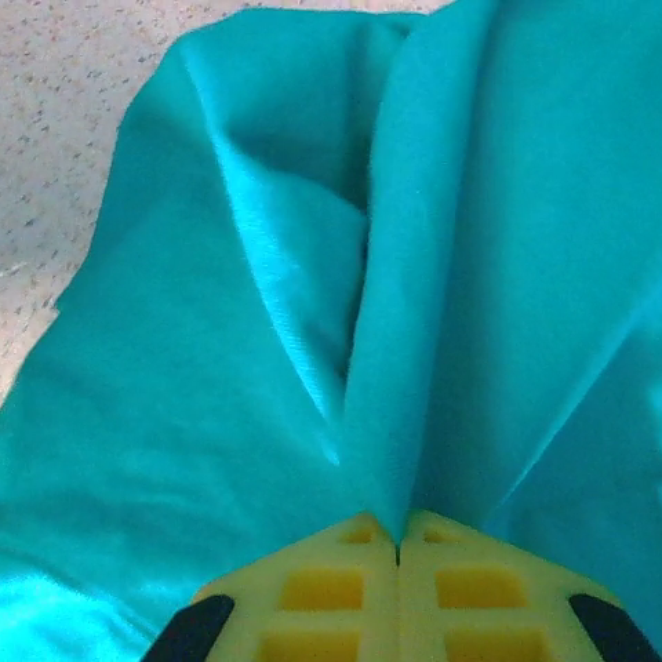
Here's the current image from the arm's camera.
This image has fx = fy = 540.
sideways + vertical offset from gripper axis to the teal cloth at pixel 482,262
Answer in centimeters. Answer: Right 2.1 centimetres and up 2.9 centimetres.
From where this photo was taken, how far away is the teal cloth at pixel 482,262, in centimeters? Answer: 13.6 centimetres.
